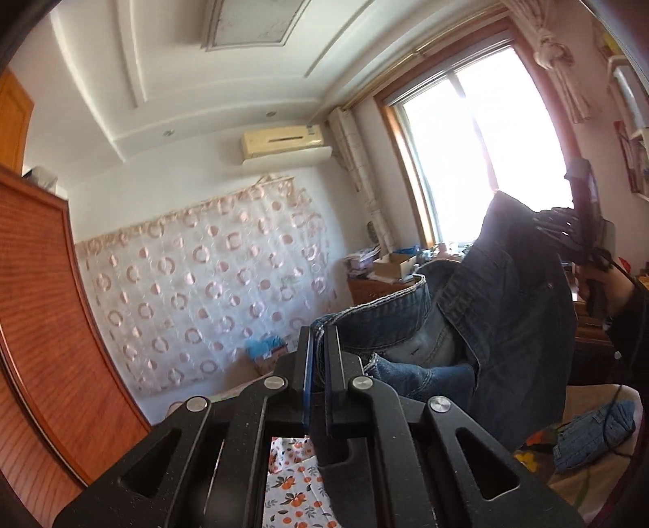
Q1. Farther one, pixel <324, 212> or pixel <185, 217>?
A1. pixel <324, 212>

Q2. Pixel <164, 214> is how far from the camera? Report lengths in centimeters. Leave out the unit.
A2. 177

Q3. Less than 510 centimetres from the camera: is that where pixel <254, 215> is? (Y/N)
A3. Y

Q4. From the camera, how far is pixel <356, 242>? Report lengths in centimeters. Leave out the unit.
A4. 258

